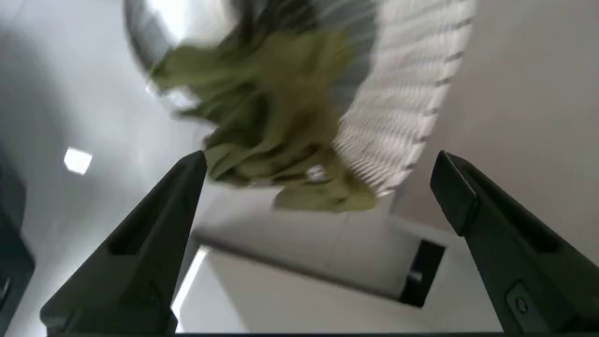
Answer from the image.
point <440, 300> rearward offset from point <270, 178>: 66.2 cm
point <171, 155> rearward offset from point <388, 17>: 20.9 cm
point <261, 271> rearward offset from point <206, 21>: 41.5 cm
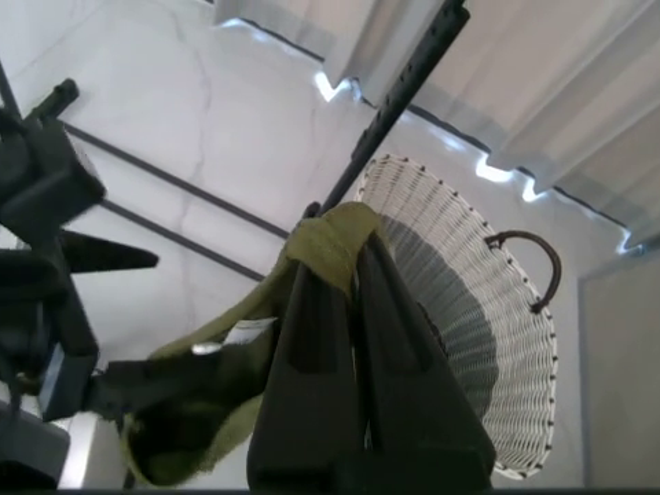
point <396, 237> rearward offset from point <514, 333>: 13.7 cm
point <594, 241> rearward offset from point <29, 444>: 96.4 cm
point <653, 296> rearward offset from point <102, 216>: 21.9 cm
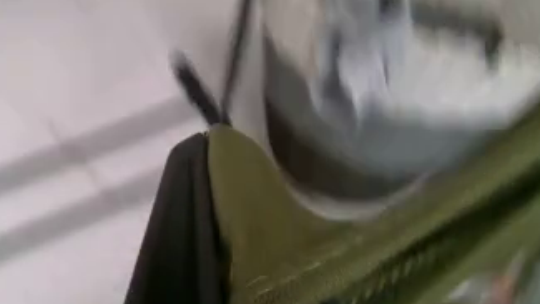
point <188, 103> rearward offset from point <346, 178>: 16.3 cm
